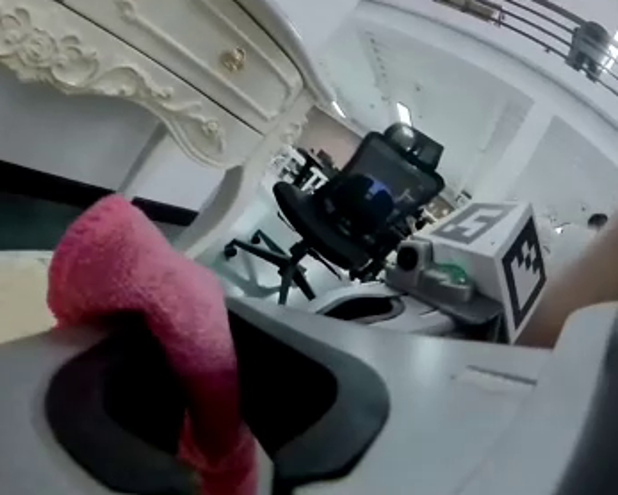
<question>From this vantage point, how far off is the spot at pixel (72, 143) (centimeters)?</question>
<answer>About 52.6cm.</answer>
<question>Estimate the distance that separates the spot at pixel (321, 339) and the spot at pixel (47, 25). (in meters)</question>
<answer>About 0.322m.</answer>
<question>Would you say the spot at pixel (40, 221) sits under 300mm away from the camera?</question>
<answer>No.</answer>
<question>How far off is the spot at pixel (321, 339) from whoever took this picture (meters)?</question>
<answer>About 0.078m.</answer>
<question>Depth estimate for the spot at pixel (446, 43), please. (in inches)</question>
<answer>About 97.5in.</answer>
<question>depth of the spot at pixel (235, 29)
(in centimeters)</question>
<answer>About 25.7cm.</answer>
